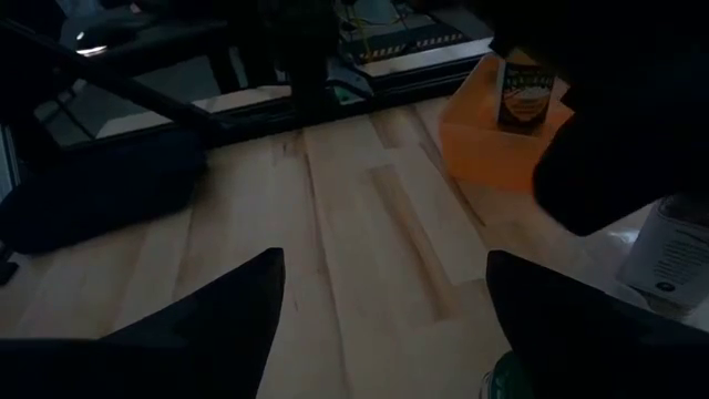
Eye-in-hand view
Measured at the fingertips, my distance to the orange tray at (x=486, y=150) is 27 centimetres.
